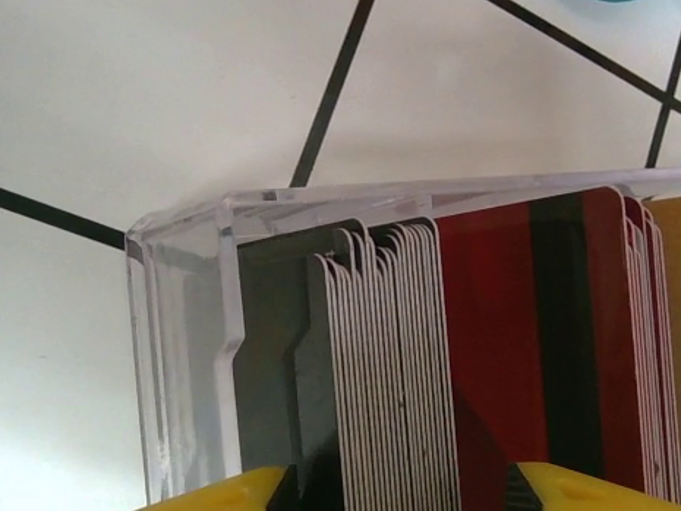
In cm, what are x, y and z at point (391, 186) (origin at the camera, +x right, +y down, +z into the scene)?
(1.4, -1.8, 15.1)

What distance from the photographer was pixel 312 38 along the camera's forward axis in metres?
0.149

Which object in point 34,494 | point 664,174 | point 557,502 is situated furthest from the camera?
point 664,174

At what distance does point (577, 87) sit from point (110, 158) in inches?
5.11

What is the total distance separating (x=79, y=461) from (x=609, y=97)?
173 mm

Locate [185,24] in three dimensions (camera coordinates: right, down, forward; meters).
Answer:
(-0.036, -0.054, 0.141)

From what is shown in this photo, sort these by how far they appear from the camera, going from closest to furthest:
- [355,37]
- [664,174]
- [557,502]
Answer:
[557,502], [355,37], [664,174]

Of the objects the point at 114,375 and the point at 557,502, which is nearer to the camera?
the point at 557,502

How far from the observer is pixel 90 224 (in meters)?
0.133

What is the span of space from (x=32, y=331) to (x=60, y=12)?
70mm

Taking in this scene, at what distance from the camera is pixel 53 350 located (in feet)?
0.424

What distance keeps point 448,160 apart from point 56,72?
9.5 cm

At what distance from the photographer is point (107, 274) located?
13.3cm

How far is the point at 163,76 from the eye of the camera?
5.48 inches

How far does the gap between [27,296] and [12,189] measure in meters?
0.023

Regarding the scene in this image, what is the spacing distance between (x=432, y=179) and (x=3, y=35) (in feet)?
0.337

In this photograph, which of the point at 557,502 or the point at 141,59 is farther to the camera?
the point at 141,59

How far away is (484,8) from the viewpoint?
0.533 feet

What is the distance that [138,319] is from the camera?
134 millimetres

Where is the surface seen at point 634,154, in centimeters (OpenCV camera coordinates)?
(9.1, -3.1, 17.3)

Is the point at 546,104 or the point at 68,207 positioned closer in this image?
the point at 68,207

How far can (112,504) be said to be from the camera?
0.129m

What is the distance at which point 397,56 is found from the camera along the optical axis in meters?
0.155
